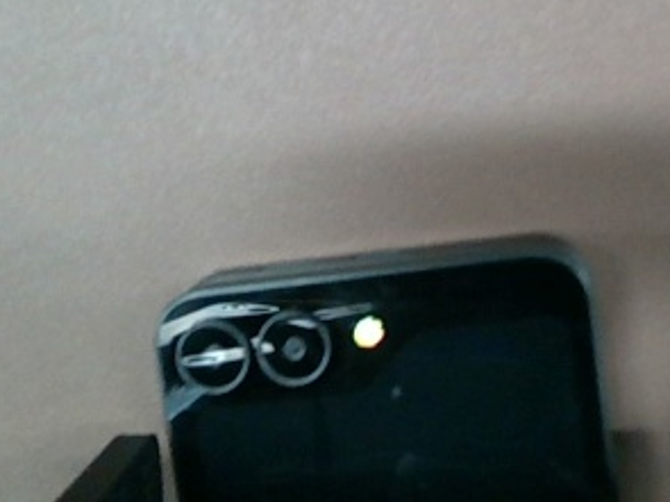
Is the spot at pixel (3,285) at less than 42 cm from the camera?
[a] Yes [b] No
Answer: a
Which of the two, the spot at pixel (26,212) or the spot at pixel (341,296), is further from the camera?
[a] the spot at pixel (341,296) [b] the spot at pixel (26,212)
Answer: b
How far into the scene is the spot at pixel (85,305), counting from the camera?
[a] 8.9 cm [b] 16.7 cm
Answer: b
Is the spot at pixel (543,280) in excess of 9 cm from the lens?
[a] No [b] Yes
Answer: b
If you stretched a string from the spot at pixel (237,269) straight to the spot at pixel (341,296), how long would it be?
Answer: 2.4 cm
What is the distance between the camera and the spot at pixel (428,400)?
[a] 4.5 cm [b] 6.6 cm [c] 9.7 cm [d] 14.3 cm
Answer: d
